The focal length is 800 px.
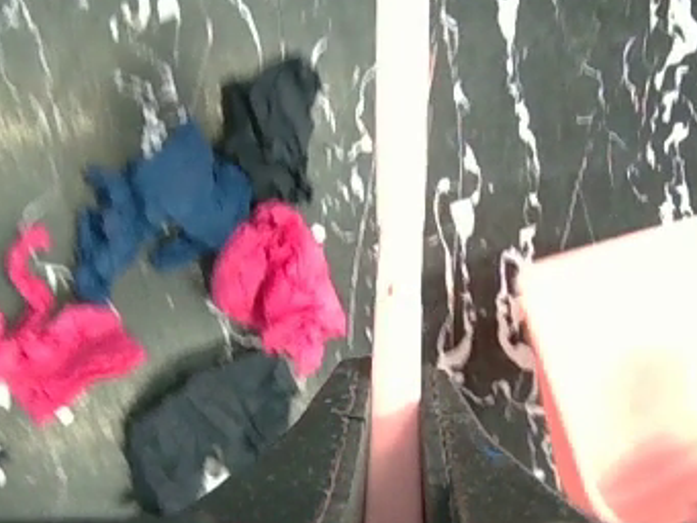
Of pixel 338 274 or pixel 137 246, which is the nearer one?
pixel 137 246

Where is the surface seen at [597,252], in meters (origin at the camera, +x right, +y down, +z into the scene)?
(0.107, -0.004, 0.338)

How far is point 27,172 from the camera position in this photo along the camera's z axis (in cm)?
32.9

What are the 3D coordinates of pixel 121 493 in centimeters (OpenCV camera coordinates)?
(-9.9, 10.1, 35.3)

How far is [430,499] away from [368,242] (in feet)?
0.98

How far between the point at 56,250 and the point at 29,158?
0.124 feet

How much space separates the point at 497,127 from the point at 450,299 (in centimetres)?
9.3

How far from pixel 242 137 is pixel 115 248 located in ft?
0.23

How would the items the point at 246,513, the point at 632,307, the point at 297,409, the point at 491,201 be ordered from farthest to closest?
1. the point at 491,201
2. the point at 297,409
3. the point at 632,307
4. the point at 246,513

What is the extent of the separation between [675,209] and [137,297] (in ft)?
1.04

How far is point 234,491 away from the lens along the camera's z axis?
0.09 metres

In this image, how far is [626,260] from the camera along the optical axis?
0.35 m

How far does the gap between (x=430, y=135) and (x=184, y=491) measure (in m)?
0.20

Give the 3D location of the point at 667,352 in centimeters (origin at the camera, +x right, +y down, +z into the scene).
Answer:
(14.9, 4.3, 36.4)

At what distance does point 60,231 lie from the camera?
33.6 cm

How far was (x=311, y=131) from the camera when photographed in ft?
1.24

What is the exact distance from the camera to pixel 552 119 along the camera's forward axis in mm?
431

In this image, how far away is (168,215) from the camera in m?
0.33

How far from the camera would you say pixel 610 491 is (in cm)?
34.2

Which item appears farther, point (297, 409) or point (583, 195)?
point (583, 195)

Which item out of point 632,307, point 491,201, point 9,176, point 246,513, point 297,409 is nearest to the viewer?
point 246,513

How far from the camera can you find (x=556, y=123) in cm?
43.3
